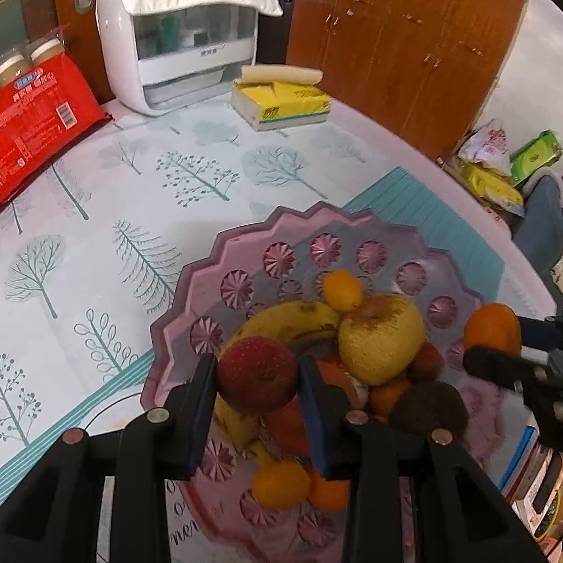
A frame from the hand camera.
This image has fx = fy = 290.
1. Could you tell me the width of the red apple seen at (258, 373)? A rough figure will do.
3 centimeters
